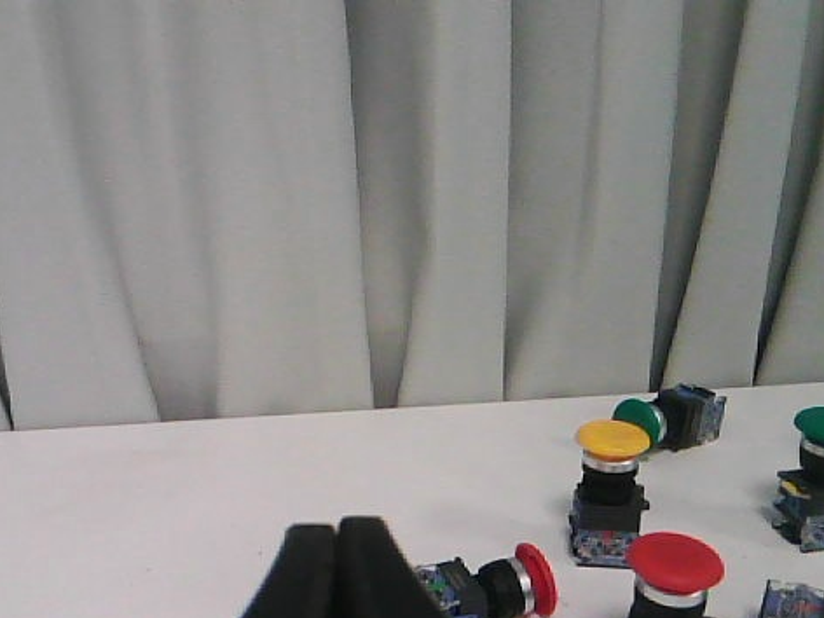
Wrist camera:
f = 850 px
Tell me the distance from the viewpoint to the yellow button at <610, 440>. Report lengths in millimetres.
Roughly 454 millimetres from the viewpoint.
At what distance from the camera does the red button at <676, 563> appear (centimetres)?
I'd estimate 35.6 centimetres.
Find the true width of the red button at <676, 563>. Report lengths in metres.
0.037 metres, roughly.
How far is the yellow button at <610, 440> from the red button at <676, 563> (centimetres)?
Looks like 10.7 centimetres.
